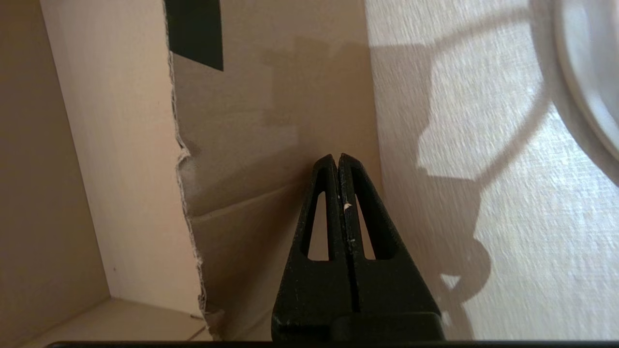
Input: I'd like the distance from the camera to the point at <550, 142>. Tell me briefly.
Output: 14.2 cm from the camera.
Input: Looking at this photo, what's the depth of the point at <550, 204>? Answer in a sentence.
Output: I'd estimate 14.6 cm.
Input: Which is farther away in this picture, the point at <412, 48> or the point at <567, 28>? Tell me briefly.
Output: The point at <412, 48>, by depth.
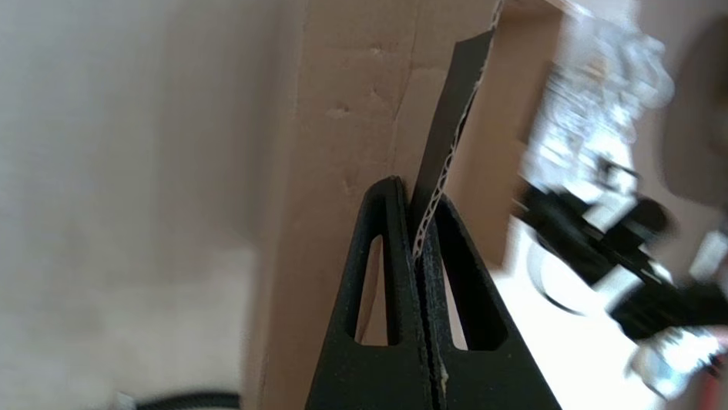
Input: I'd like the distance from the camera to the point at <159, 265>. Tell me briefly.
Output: 55.2 cm from the camera.
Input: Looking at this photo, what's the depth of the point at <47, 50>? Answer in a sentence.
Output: I'd estimate 45.0 cm.
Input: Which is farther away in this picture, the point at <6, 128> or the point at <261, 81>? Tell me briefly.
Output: The point at <261, 81>, by depth.
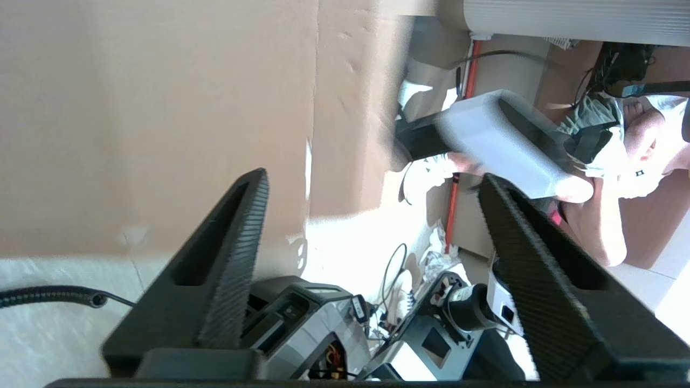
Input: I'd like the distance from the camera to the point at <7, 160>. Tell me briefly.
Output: 33.2 cm from the camera.
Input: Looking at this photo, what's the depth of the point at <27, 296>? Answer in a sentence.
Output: I'd estimate 48.5 cm.
